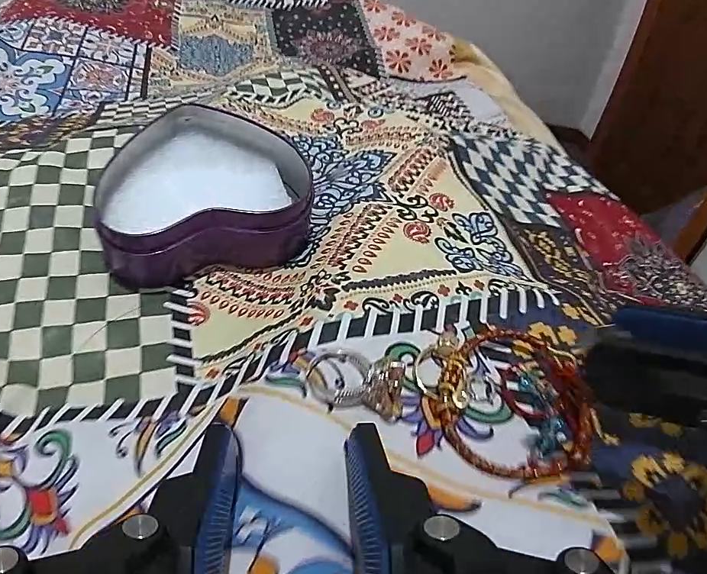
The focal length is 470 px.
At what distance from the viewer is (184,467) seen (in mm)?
131

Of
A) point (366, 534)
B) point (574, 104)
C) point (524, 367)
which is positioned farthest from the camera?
point (574, 104)

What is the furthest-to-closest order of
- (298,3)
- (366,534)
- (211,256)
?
(298,3) → (211,256) → (366,534)

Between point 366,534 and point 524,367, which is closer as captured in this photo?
point 366,534

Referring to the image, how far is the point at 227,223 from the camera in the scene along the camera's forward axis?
190mm

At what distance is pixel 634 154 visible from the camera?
5.687 feet

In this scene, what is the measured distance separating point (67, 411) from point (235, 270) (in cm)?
10.1

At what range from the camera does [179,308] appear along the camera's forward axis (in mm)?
193

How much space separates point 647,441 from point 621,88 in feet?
7.19

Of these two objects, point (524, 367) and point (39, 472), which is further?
point (524, 367)

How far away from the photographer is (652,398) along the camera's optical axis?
96 mm

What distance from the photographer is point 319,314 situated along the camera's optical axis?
16.8cm

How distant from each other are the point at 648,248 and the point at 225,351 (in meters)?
0.34

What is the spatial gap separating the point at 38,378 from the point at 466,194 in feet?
0.76

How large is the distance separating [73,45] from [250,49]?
24.4 cm

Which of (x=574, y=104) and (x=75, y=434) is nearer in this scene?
(x=75, y=434)

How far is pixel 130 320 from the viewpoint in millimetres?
183

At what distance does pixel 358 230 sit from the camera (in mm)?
208

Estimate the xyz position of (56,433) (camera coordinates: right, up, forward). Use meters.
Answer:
(-0.101, -0.050, 0.132)

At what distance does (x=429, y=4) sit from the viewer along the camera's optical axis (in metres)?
1.40

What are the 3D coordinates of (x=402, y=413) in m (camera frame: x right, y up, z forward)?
(0.016, -0.039, 0.143)

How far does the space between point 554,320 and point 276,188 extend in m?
0.14

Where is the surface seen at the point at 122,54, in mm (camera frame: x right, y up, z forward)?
(-255, 275, 445)
